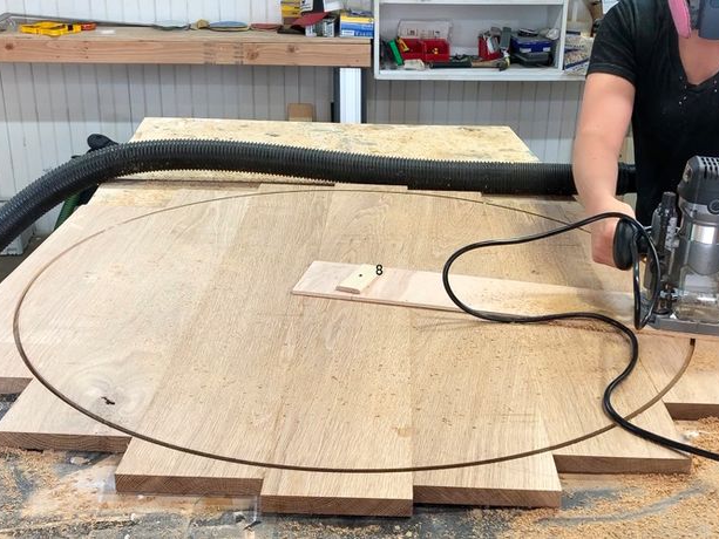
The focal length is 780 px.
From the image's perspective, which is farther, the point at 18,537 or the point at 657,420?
the point at 657,420

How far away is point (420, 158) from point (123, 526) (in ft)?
4.51

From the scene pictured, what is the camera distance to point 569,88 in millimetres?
3901

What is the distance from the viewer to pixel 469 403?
100 cm

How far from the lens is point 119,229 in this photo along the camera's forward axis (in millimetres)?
1577

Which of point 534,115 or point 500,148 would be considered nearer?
point 500,148

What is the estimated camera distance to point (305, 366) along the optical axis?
3.55 ft

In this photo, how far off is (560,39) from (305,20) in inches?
44.7

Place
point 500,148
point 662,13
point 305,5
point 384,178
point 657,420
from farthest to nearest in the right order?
point 305,5 > point 500,148 > point 384,178 > point 662,13 > point 657,420

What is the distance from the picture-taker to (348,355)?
1.11 metres

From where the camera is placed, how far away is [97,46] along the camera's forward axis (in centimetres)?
327

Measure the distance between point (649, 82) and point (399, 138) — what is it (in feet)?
2.98

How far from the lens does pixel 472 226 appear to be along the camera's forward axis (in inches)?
64.6

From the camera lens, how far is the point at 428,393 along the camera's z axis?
1021 millimetres

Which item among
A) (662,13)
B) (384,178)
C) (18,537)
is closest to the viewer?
(18,537)

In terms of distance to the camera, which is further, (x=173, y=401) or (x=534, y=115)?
(x=534, y=115)

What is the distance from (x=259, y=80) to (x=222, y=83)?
7.2 inches

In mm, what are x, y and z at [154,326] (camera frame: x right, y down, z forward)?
(-311, 86, 1188)

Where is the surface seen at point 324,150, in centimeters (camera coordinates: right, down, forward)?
(-9, -30, 196)

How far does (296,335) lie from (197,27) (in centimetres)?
274

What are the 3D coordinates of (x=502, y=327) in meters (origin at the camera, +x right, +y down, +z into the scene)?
(0.22, 0.09, 1.20)

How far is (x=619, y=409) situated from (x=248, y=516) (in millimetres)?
486

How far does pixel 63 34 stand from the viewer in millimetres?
3331
